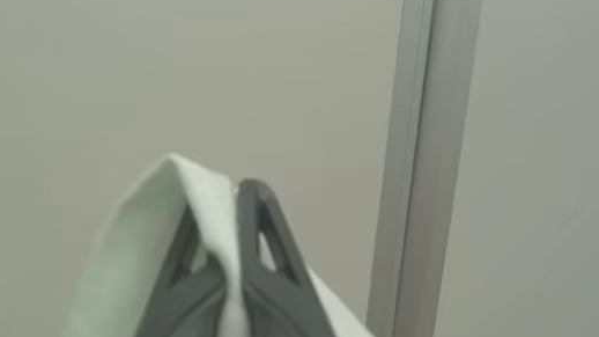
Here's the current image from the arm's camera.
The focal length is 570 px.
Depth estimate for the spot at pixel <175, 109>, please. ~0.404m.
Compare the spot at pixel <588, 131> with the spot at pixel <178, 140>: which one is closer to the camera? The spot at pixel <178, 140>.
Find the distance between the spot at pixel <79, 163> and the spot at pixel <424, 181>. ~0.274m.
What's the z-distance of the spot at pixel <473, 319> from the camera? ~0.511m.
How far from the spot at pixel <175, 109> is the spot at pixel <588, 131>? ~0.361m.
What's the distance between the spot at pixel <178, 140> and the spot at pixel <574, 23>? ~0.350m.
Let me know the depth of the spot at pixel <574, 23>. ~0.499m.
